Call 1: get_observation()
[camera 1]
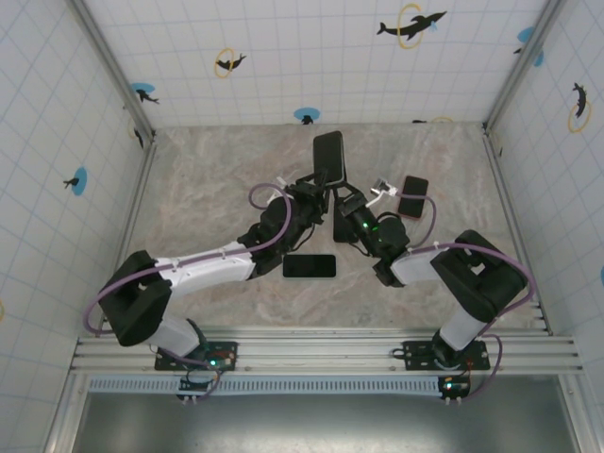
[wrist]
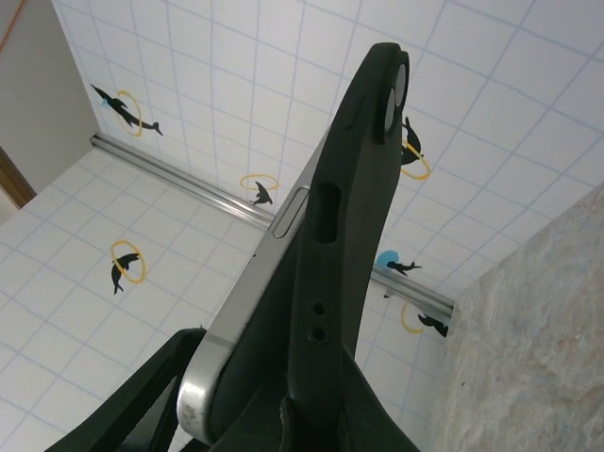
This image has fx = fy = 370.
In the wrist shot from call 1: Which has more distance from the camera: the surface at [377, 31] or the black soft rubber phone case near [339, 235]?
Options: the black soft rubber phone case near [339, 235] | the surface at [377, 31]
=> the surface at [377, 31]
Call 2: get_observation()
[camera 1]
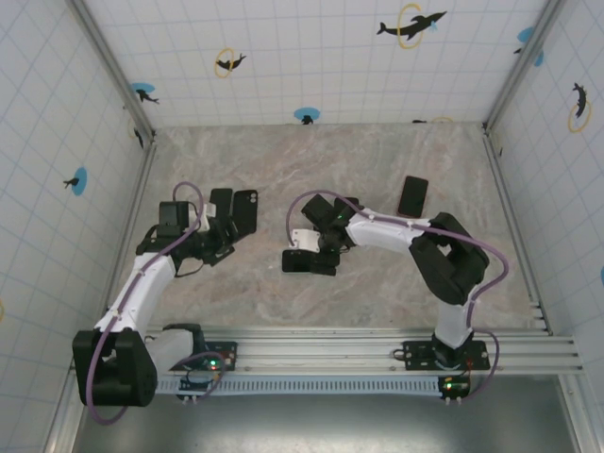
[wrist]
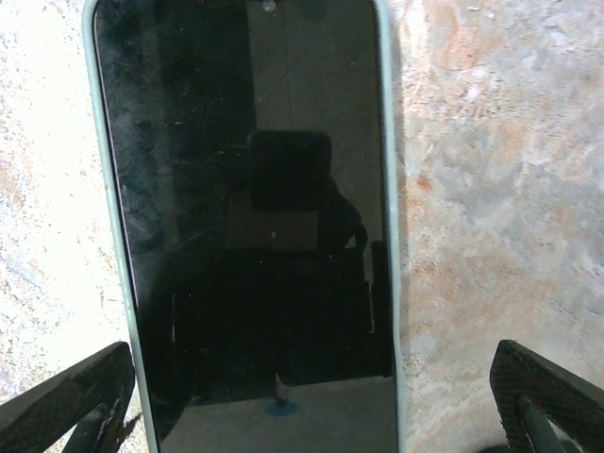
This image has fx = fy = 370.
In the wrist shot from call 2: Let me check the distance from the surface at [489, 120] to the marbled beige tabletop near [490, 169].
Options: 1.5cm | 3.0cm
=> 1.5cm
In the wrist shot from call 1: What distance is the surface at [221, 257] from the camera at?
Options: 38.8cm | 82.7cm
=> 82.7cm
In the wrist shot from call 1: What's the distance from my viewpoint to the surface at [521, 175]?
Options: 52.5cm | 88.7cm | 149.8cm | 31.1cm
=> 52.5cm
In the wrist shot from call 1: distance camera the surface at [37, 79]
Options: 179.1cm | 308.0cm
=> 179.1cm
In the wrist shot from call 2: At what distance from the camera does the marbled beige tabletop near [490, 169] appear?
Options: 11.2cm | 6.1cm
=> 11.2cm
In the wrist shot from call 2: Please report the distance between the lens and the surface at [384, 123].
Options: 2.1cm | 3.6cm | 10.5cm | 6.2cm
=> 10.5cm
